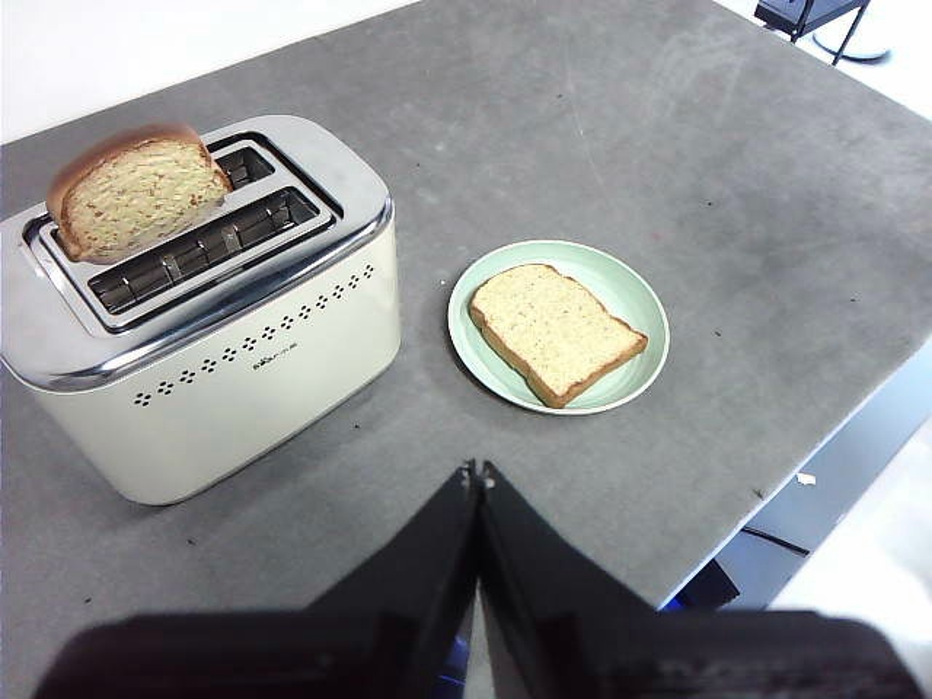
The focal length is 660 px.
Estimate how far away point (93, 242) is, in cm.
40.4
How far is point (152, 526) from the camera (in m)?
0.489
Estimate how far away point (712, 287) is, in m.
0.664
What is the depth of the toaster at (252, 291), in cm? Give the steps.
Actual size ~ 23.1 cm
Edges: (26, 387), (393, 232)
Apparent size = sqrt((393 - 26)**2 + (387 - 232)**2) = 398 px
Depth = focal length * actual size / apparent size = 660 * 23.1 / 398 = 38.3 cm
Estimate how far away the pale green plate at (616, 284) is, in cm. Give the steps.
Actual size ~ 20.2 cm
Edges: (449, 327), (667, 327)
Apparent size = 667 - 449 = 218 px
Depth = focal length * actual size / apparent size = 660 * 20.2 / 218 = 61.2 cm
